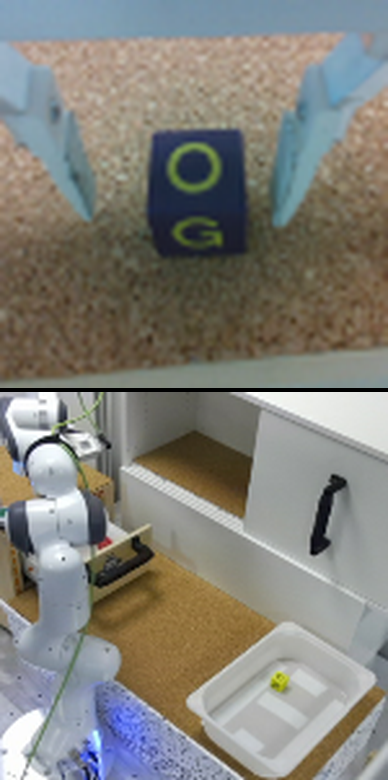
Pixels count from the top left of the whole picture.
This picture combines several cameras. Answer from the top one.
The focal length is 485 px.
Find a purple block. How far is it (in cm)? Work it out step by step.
Location: (205, 195)
Endpoints: (195, 131), (195, 251)
Size in pixels = 251 - 131 = 120 px
Actual size ~ 4.3 cm
Distance = focal length * actual size / size in pixels = 485 * 4.3 / 120 = 17.4 cm
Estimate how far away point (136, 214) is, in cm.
19.9
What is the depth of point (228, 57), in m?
0.242
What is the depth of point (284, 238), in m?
0.190
